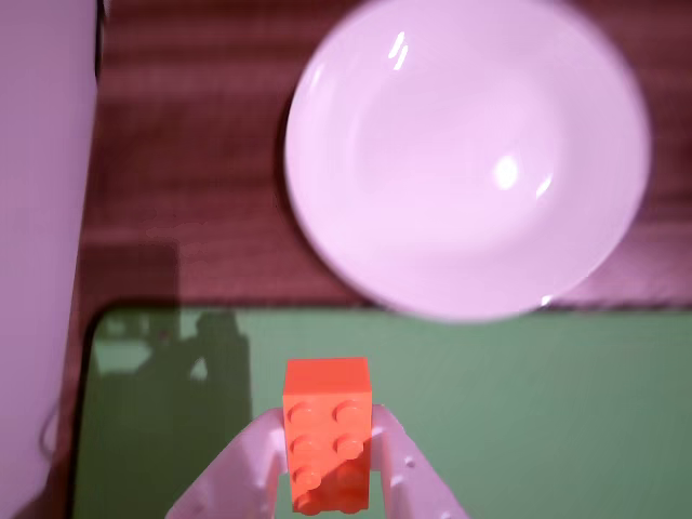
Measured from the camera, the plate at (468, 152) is 21.6 cm away.
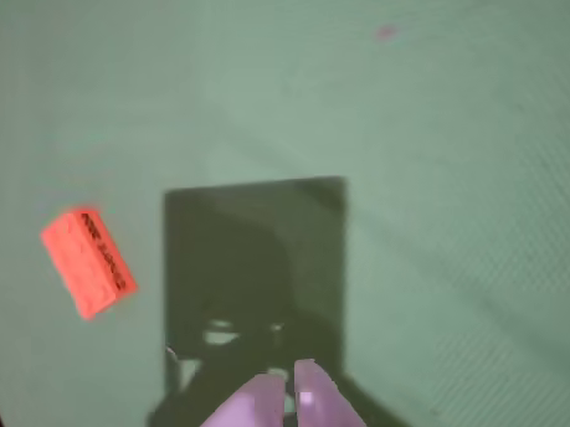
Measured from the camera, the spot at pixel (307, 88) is 11.7 cm away.
